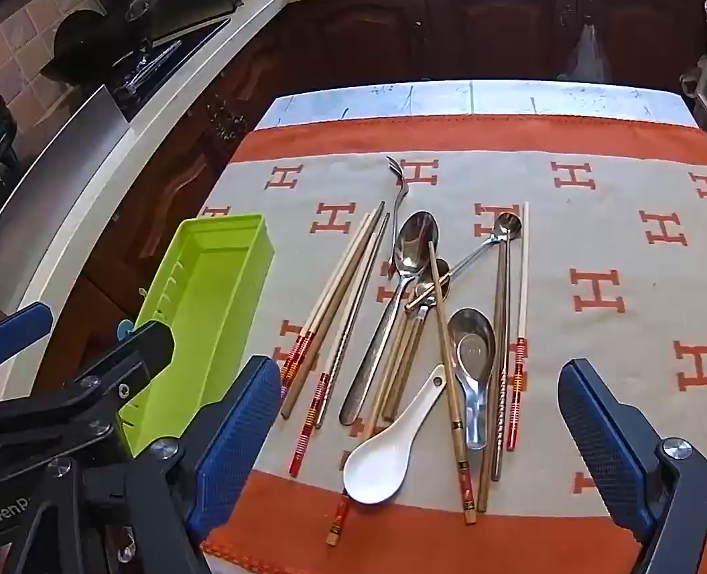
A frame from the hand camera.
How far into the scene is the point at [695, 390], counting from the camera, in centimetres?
23.7 centimetres
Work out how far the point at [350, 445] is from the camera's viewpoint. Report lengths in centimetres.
30.8 centimetres
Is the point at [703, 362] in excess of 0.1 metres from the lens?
yes
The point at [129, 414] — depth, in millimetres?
358 millimetres
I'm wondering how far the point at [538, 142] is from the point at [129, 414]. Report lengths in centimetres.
54.4 centimetres
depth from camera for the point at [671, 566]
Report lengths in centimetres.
4.0 centimetres
